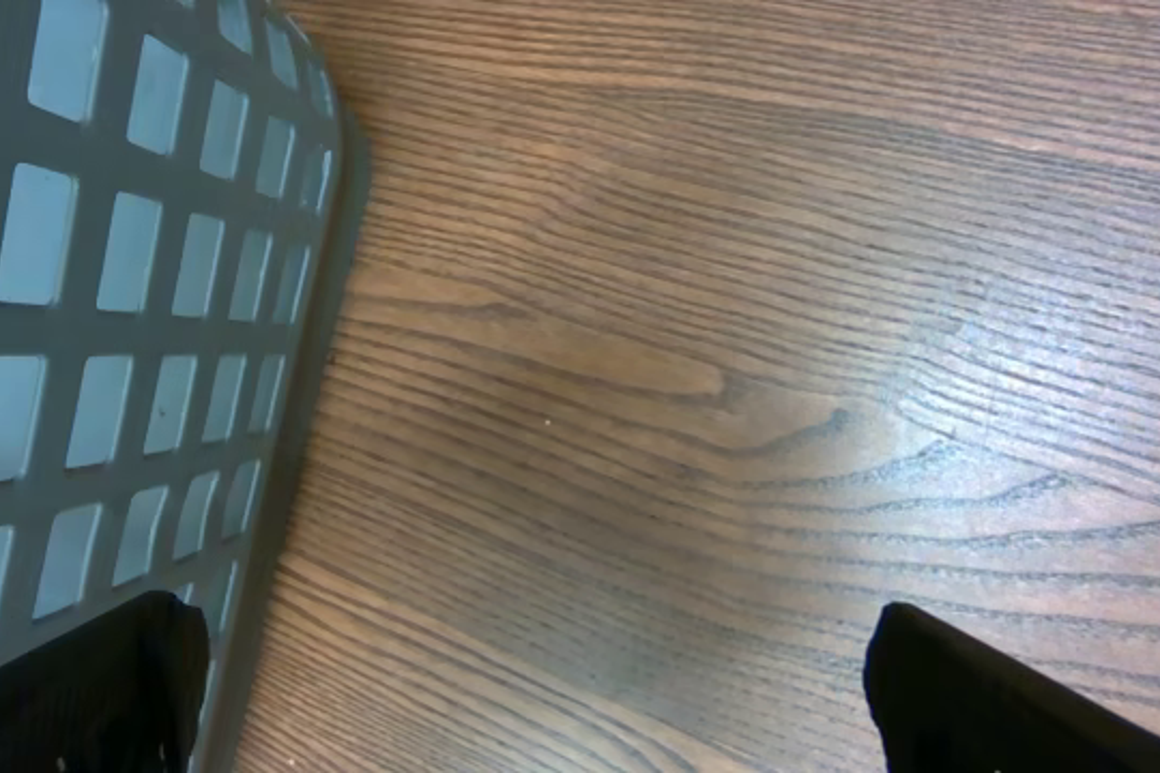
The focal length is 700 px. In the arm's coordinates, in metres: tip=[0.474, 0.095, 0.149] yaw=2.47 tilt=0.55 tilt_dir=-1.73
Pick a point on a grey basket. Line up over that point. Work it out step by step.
Grey basket: at (104, 149)
Where the gripper would land: (653, 494)
Gap right in the picture: about -0.093 m
Gap up in the picture: about 0.082 m
Picture right, in the arm's axes = (cos(yaw), sin(yaw)) = (cos(2.47), sin(2.47)) = (-0.783, 0.622)
Picture up, in the arm's axes = (-sin(yaw), cos(yaw)) = (-0.622, -0.783)
Move = gap right * picture right + gap up * picture up = -0.093 * (-0.783, 0.622) + 0.082 * (-0.622, -0.783) = (0.022, -0.122) m
Goal = tip + move = (0.474, 0.095) + (0.022, -0.122) = (0.496, -0.027) m
Length of the move = sqrt(0.022^2 + (-0.122)^2) = 0.124 m
Lined up before the move (within 0.02 m)? 0.124 >= 0.02, so no
